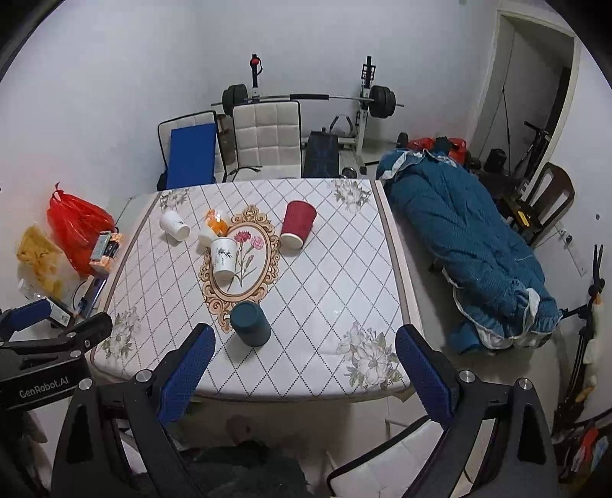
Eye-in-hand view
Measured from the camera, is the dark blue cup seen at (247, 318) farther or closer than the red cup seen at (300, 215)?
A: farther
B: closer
B: closer
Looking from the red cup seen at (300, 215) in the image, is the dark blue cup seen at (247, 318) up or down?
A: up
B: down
B: down
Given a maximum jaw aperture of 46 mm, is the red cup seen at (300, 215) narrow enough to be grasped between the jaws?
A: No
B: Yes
A: No
